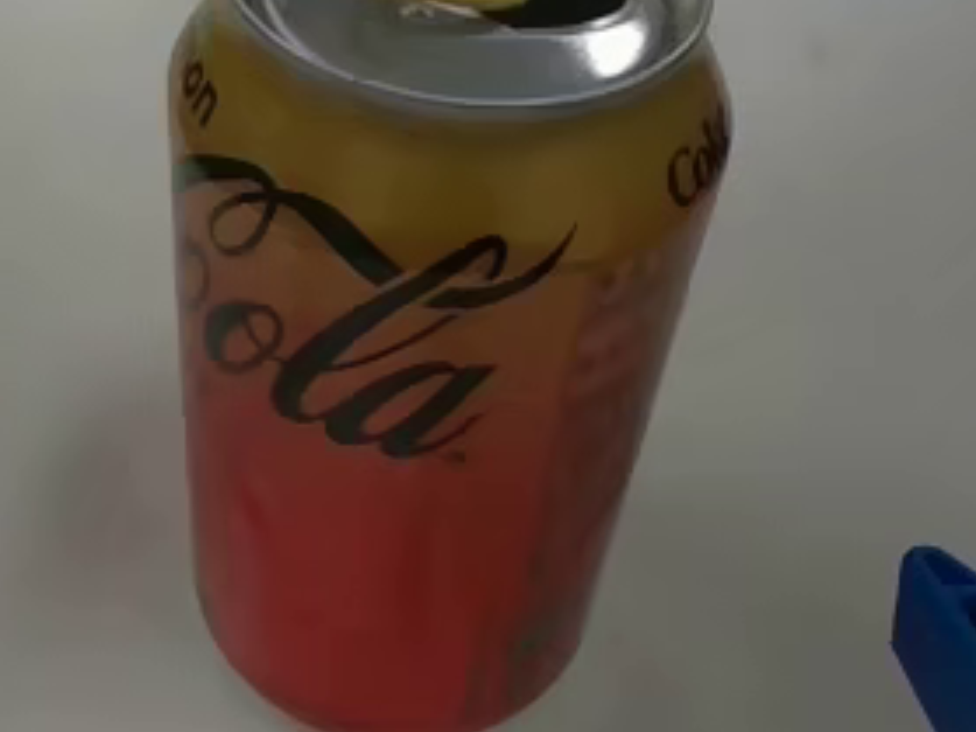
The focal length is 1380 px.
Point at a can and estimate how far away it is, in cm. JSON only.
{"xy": [446, 281], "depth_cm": 14.5}
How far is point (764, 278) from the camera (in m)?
0.30
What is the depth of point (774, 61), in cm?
36.3
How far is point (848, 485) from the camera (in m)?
0.26
